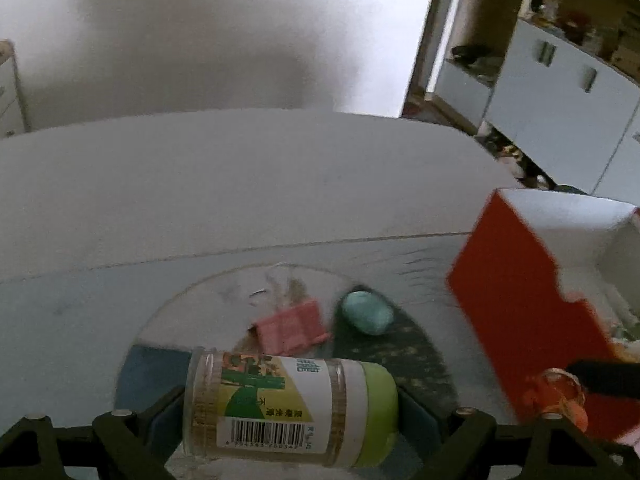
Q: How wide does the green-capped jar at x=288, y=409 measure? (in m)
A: Approx. 0.034 meters
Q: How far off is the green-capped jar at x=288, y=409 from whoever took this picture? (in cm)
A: Approx. 11.7 centimeters
